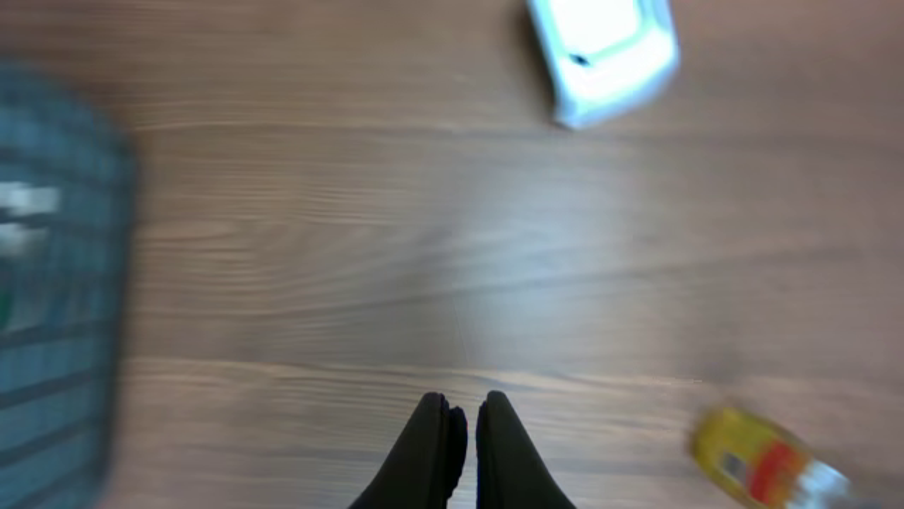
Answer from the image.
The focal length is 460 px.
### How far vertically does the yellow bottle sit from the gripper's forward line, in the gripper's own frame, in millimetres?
Down by 206 millimetres.

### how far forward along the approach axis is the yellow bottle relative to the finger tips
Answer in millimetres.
Around 163 millimetres.

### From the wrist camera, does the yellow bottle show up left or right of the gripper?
Right.

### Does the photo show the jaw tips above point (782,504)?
Yes.

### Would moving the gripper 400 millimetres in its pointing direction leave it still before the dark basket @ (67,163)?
No.

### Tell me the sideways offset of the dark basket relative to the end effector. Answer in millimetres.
Left by 275 millimetres.

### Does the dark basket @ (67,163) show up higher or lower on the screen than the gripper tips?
Higher.

